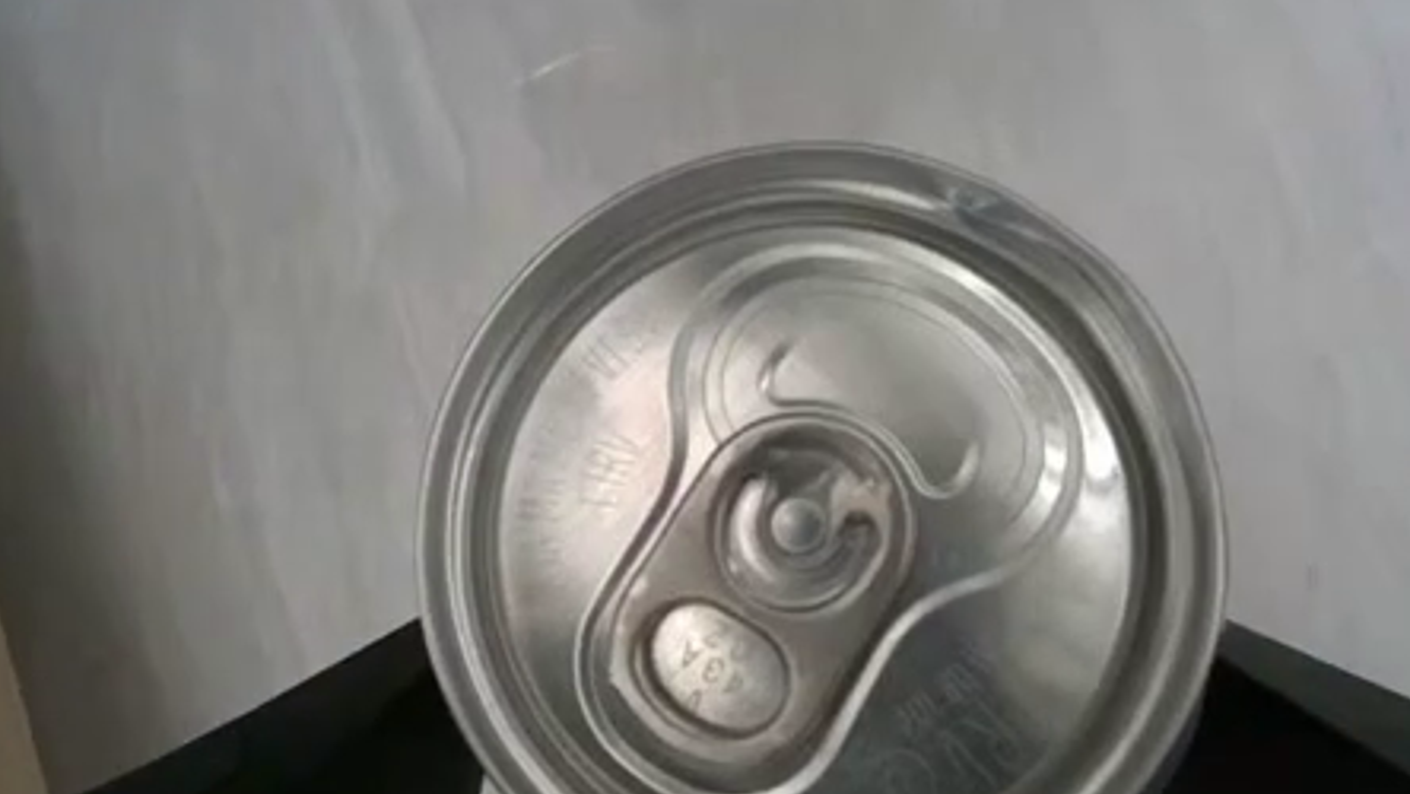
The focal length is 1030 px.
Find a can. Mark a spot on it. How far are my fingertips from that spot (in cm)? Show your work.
Where the fingertips would meet: pixel (796, 637), depth ≈ 11.0 cm
Can: pixel (824, 557), depth ≈ 8.0 cm
Ahead = object depth - fingertip depth = 8.0 - 11.0 = -3.0 cm
Right of the fingertips ≈ -0.1 cm
Down from the fingertips ≈ -1.1 cm
Distance = √(ahead² + right² + down²) = √((-3.0)² + (-0.1)² + (-1.1)²) = 3.2 cm
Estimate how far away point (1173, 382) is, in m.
0.080
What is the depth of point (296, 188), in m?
0.231
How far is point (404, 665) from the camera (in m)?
0.086
